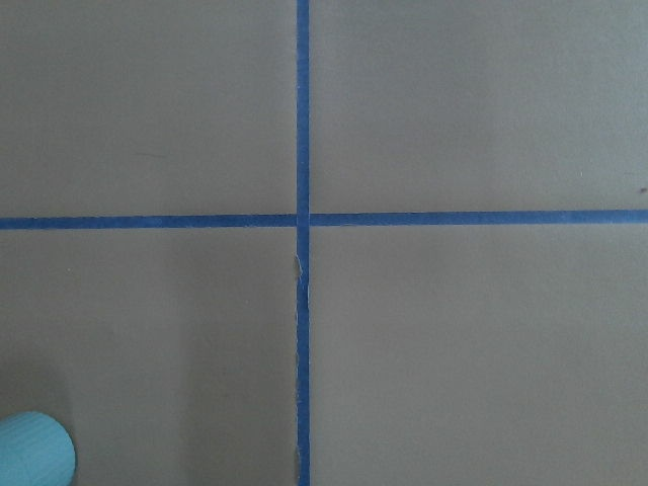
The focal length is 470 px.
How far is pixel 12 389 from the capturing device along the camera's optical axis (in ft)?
1.270

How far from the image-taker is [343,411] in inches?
14.41

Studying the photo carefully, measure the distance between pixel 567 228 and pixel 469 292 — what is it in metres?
0.089

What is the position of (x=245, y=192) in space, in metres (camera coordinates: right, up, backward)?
(-0.064, 0.039, -0.376)

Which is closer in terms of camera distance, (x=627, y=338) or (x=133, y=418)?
(x=627, y=338)

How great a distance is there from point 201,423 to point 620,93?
0.415 m

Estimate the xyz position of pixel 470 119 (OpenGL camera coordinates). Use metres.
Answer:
(0.113, 0.095, -0.364)

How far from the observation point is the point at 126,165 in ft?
1.262

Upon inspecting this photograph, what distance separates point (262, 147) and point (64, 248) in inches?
7.27

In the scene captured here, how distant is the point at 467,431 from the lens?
1.177 ft

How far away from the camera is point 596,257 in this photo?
1.166ft

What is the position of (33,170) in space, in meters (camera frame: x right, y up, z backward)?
(-0.244, 0.059, -0.390)

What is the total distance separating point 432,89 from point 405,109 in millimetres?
26

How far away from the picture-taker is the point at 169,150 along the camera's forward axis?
1.254ft

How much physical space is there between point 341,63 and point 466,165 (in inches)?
5.02

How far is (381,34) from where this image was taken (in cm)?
37.1

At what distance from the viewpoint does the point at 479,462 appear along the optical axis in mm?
358

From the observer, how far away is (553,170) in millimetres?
359

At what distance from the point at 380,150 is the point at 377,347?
0.155 m
